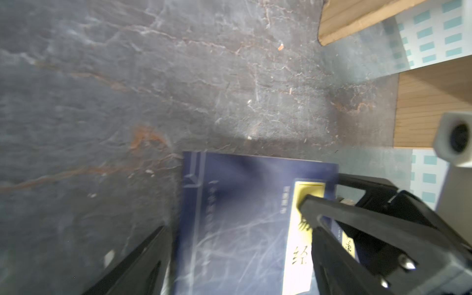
<question>Relative to my gripper, is the yellow label seen at column 299, row 263 on the left or the right? Answer in a sentence.</question>
<answer>That's right.</answer>
<question>How far are the pincers' tips from the blue cover seen at column 233, row 238? Answer in a sentence.</question>
<answer>Distance is 20 mm.</answer>
<question>Is the gripper going to be short of the yellow label seen at column 299, row 263 even after moving 45 mm in the direction it points?</question>
<answer>Nope.</answer>
